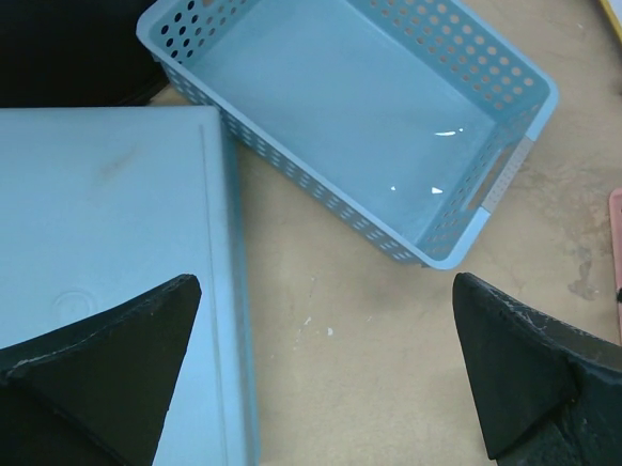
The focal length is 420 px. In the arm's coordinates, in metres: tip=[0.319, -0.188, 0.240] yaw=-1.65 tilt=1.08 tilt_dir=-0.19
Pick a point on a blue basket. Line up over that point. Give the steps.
Blue basket: at (340, 62)
Going straight down, the gripper lands at: (280, 301)
Gap right in the image ≈ 0.051 m
Gap up in the image ≈ 0.235 m
Image right, in the arm's axes = (cos(yaw), sin(yaw)) = (cos(-1.65), sin(-1.65)) = (-0.079, -0.997)
Image up, in the arm's axes = (-sin(yaw), cos(yaw)) = (0.997, -0.079)
Move = gap right · image right + gap up · image up = 0.051 · (-0.079, -0.997) + 0.235 · (0.997, -0.079) = (0.230, -0.069) m
Target = tip + move = (0.319, -0.188) + (0.230, -0.069) = (0.549, -0.257) m
Length of the move = √(0.230² + (-0.069)²) = 0.240 m
Lined up already (within 0.02 m)? 0.240 ≥ 0.02, so no
